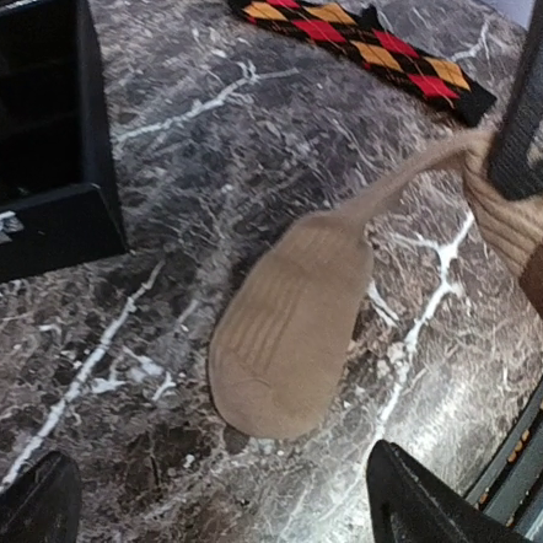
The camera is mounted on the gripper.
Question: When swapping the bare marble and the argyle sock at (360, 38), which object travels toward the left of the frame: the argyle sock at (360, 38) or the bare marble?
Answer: the argyle sock

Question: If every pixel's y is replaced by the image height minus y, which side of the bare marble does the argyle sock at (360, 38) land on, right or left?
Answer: right

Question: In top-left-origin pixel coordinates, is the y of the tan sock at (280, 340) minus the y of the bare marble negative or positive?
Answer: positive

